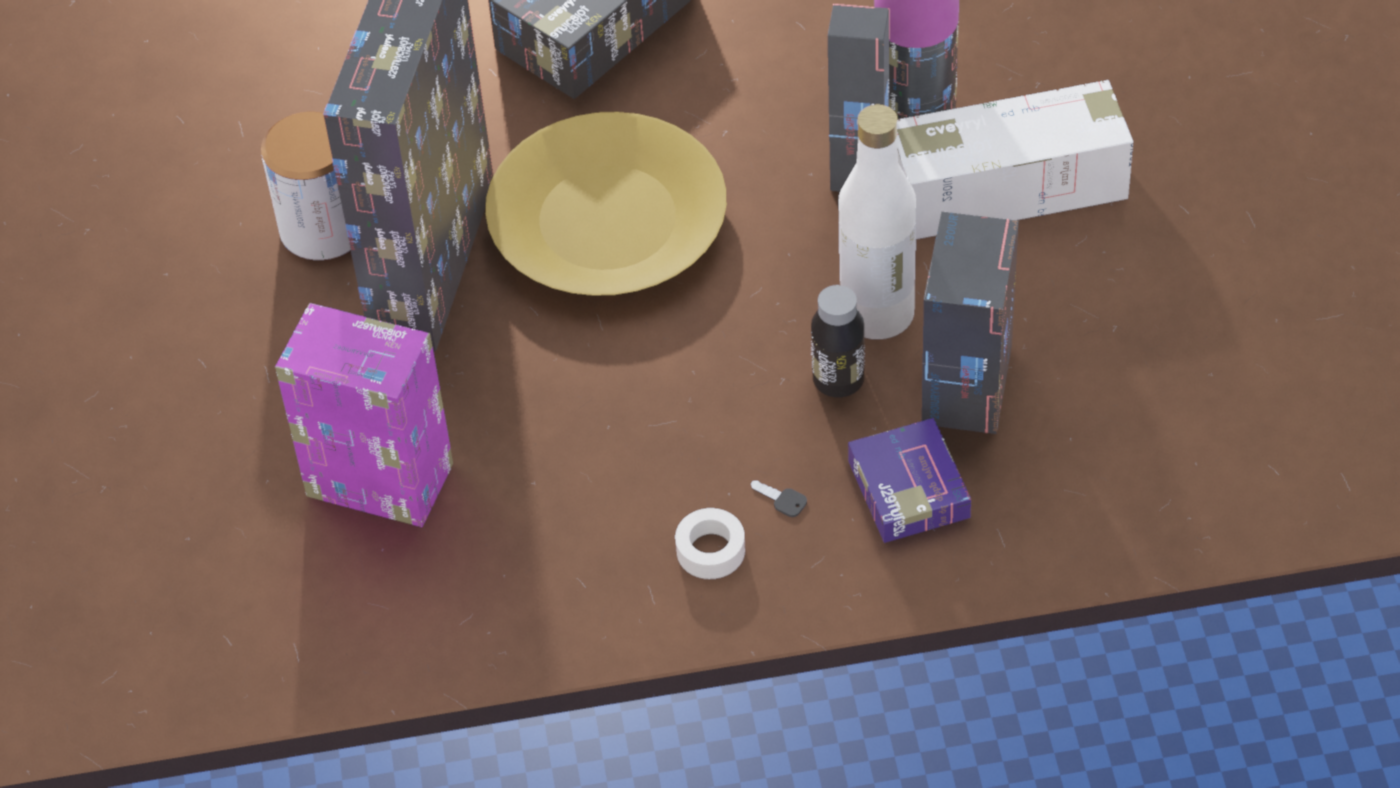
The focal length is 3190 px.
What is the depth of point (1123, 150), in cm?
261.6
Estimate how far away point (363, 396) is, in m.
2.375
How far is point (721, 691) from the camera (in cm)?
343.0
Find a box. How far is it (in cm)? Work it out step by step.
Position in the image: (1017, 156)
Endpoints: (1005, 100), (1027, 217)
Span in pixels = √((1027 − 1005)² + (217 − 100)²) = 119 px
True span ≈ 9.9 cm
Distance = focal length × true span ÷ span in pixels = 3190 × 9.9 ÷ 119 = 265.4 cm
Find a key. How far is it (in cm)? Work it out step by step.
Position in the image: (783, 499)
Endpoints: (751, 483), (802, 508)
Span in pixels = √((802 − 751)² + (508 − 483)²) = 57 px
True span ≈ 4.6 cm
Distance = focal length × true span ÷ span in pixels = 3190 × 4.6 ÷ 57 = 257.4 cm
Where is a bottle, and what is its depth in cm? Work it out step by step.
Position in the image: (838, 343)
Endpoints: (811, 341), (864, 341)
Span in pixels = 864 − 811 = 53 px
True span ≈ 4.2 cm
Distance = focal length × true span ÷ span in pixels = 3190 × 4.2 ÷ 53 = 252.8 cm
